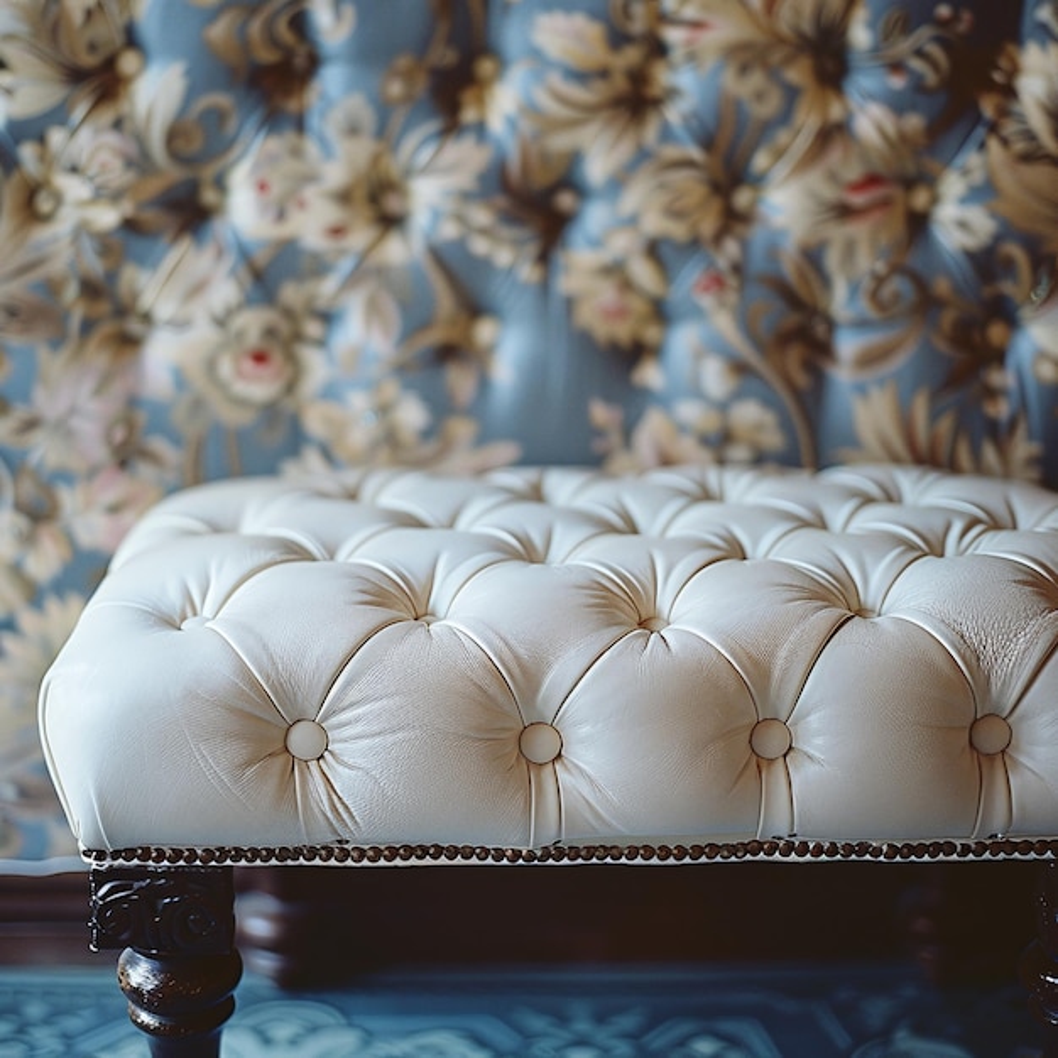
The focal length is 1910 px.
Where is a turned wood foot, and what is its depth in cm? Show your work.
Location: (171, 952)
Edge pixels: (146, 867), (203, 1057)
Apparent size = √((203 - 146)² + (1057 - 867)²) = 198 px
Actual size ≈ 9.8 cm
Depth = focal length × actual size / apparent size = 1910 × 9.8 / 198 = 94.5 cm
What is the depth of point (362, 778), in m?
0.922
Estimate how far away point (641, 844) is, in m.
0.950
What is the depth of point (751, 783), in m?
0.935
